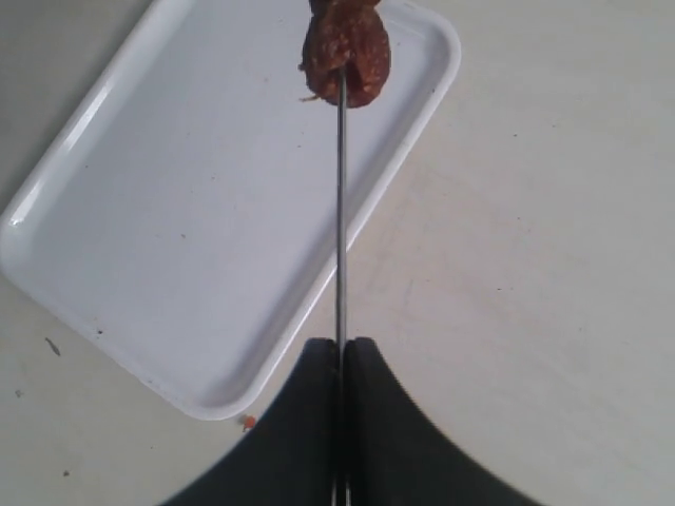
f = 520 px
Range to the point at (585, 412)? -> 251 mm
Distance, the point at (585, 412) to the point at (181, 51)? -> 307 mm
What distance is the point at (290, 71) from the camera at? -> 317 mm
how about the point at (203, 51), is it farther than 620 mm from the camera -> no
